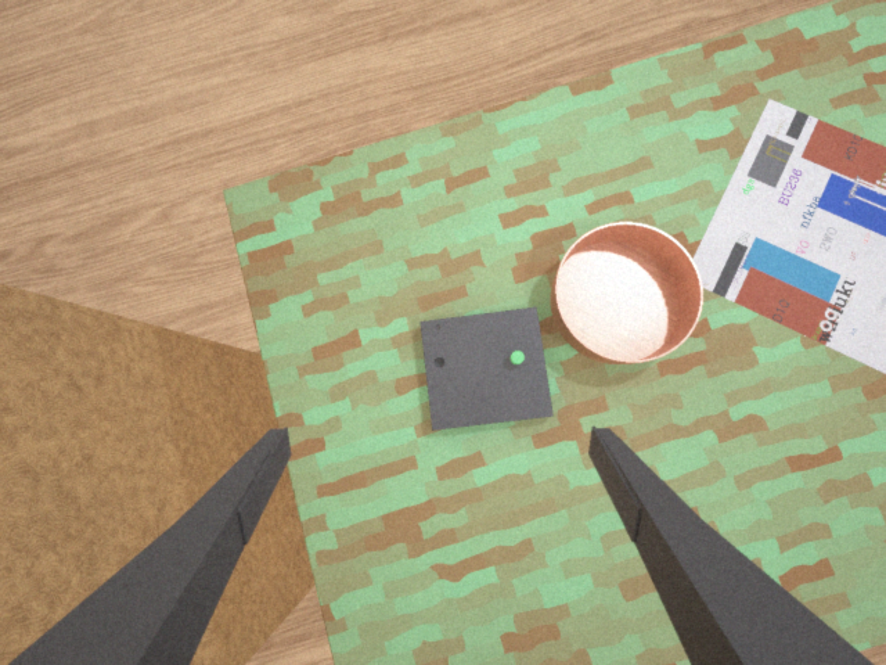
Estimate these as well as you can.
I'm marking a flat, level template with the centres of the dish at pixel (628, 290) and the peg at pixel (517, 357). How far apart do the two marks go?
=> 111 mm.
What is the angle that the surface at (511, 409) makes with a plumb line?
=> 90 degrees.
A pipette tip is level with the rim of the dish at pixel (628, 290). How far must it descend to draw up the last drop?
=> 38 mm.
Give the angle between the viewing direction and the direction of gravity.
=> 10 degrees.
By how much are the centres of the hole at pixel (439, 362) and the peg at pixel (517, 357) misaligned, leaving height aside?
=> 70 mm.
